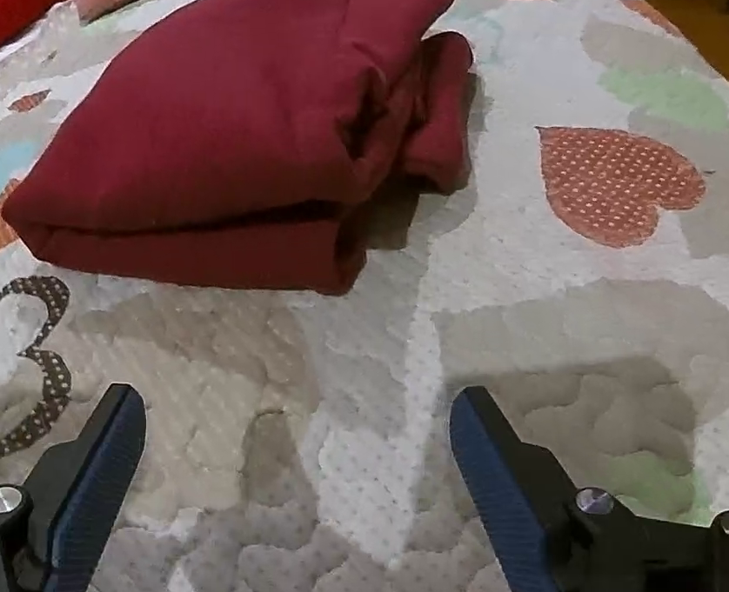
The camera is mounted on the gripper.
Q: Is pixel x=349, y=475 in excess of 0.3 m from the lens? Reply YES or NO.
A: NO
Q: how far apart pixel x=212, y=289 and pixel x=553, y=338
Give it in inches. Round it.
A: approx 5 in
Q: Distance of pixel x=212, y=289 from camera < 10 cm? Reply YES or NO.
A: NO
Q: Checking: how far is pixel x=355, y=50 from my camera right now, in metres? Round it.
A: Around 0.22 m.
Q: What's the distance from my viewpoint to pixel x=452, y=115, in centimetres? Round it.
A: 25 cm.
